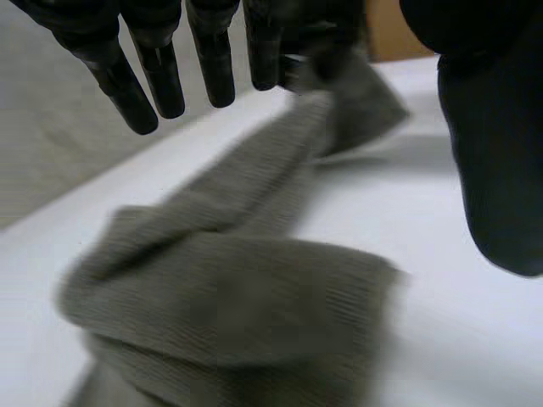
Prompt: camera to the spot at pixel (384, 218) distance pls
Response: 33.2 cm.

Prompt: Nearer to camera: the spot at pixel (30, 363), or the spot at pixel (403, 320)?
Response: the spot at pixel (403, 320)

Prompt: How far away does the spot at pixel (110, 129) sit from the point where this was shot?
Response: Looks like 74.9 cm.

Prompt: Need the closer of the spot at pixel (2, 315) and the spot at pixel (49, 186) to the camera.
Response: The spot at pixel (2, 315) sits closer.

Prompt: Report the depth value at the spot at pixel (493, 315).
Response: Somewhere near 22.0 cm.

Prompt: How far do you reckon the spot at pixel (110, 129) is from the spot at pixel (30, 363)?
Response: approx 56.6 cm

